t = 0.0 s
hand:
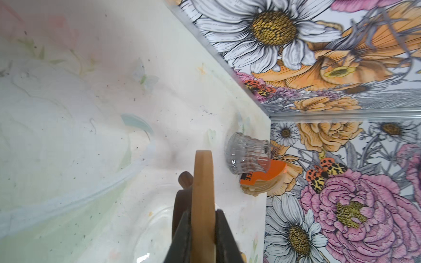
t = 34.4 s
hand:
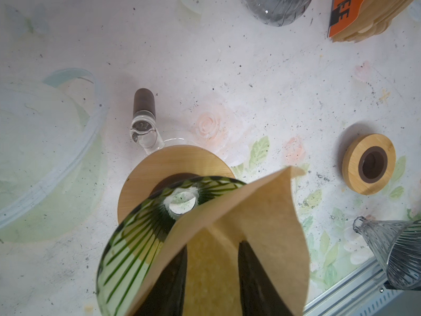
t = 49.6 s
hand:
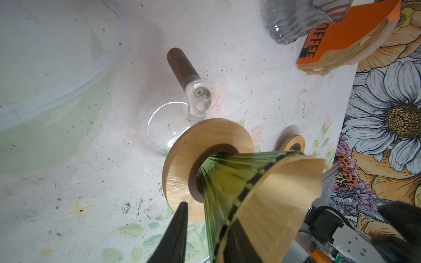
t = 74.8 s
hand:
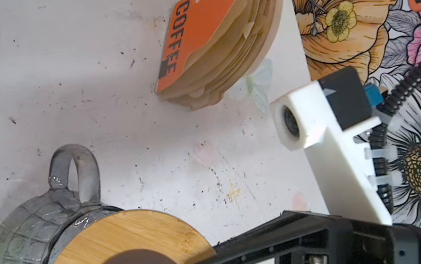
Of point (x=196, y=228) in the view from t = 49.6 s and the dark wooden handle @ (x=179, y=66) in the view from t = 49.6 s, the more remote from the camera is point (x=196, y=228) in the view from t = 49.6 s.
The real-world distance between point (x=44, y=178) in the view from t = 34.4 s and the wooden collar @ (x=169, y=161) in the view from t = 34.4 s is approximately 20.8 centimeters.
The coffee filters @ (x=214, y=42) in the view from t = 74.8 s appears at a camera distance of 35.1 centimeters.
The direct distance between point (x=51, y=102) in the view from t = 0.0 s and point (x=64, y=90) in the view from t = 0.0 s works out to 1.6 centimeters.
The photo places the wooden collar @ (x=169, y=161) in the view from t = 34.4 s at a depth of 13.9 centimeters.
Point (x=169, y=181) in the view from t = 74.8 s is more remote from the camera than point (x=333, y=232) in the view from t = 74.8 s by 19.5 centimeters.
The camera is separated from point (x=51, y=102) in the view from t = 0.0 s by 14.7 centimeters.
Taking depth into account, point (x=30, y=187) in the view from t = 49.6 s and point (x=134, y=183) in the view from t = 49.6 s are 11.4 centimeters apart.
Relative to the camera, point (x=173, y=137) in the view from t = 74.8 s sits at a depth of 38.4 centimeters.
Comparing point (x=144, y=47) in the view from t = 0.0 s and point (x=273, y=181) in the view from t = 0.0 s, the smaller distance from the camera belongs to point (x=144, y=47) in the view from t = 0.0 s.
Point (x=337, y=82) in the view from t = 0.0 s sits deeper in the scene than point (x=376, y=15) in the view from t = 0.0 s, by 21.5 centimeters.
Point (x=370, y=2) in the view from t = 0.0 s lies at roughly 27.1 centimeters from the camera.
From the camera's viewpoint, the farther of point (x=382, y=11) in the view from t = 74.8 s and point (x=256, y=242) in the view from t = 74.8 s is point (x=382, y=11) in the view from t = 74.8 s.
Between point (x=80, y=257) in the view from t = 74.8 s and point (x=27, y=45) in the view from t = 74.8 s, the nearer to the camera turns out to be point (x=80, y=257) in the view from t = 74.8 s.
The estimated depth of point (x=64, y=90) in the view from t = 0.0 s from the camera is 15.5 centimeters.
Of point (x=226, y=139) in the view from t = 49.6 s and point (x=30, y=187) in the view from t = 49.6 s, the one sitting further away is point (x=30, y=187) in the view from t = 49.6 s.
